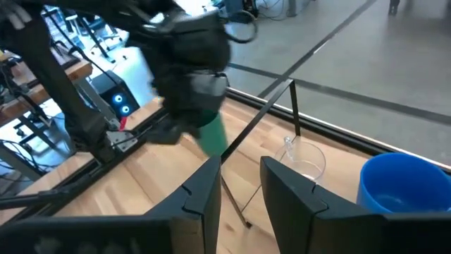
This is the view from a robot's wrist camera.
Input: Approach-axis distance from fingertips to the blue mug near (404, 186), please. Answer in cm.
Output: about 15.1cm
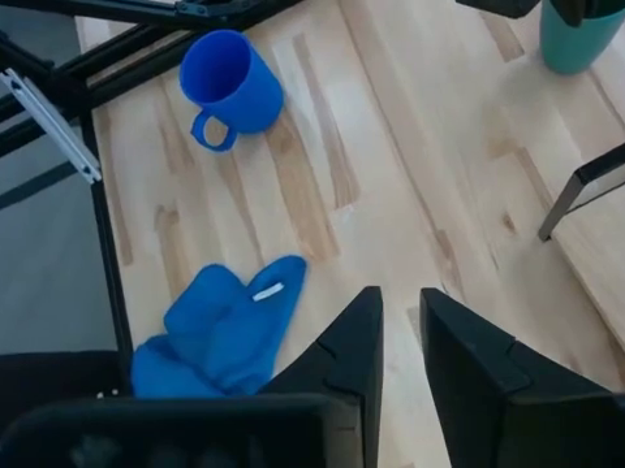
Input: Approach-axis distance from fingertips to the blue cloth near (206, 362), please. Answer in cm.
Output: about 27.2cm
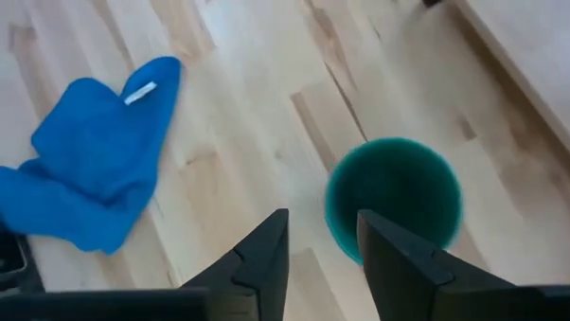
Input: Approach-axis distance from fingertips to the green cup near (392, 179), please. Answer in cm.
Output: about 13.5cm
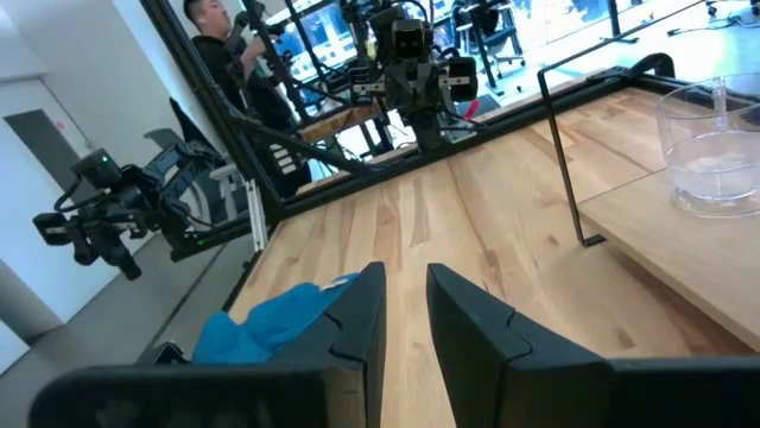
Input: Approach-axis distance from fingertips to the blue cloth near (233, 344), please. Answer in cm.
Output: about 26.2cm
